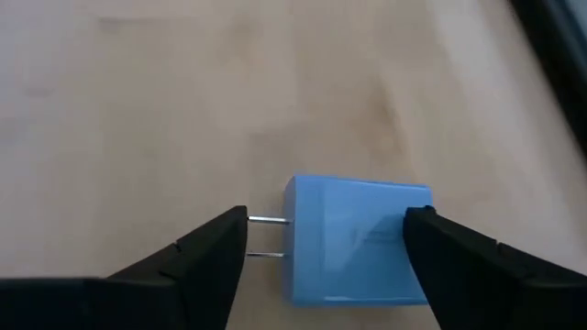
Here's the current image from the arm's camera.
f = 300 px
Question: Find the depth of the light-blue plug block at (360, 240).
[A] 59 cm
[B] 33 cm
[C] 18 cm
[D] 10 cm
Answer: [D] 10 cm

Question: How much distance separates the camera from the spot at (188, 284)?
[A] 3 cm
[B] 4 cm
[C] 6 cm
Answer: [C] 6 cm

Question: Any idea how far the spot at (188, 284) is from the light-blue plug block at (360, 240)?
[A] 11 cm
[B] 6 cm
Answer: [B] 6 cm

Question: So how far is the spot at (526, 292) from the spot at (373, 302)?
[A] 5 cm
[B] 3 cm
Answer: [A] 5 cm

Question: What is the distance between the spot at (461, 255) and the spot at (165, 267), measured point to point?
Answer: 7 cm

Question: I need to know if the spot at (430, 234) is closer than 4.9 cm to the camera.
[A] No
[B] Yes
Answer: [A] No

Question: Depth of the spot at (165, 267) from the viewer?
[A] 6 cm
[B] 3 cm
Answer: [A] 6 cm

